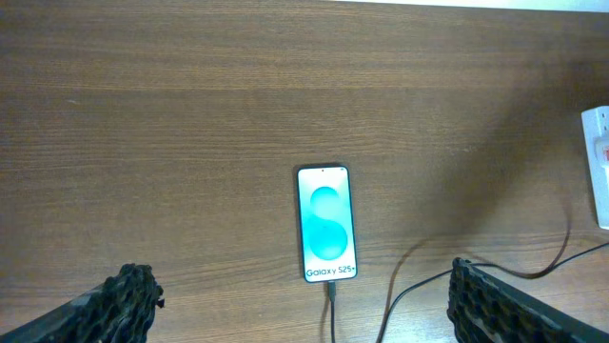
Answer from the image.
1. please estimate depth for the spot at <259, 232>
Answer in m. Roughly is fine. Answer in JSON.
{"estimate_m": 0.43}
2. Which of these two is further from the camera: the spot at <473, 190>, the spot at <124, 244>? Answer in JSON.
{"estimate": "spot at <473, 190>"}
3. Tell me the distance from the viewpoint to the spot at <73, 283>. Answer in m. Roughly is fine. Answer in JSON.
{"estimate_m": 0.38}
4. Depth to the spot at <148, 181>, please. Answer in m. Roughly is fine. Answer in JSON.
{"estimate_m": 0.41}
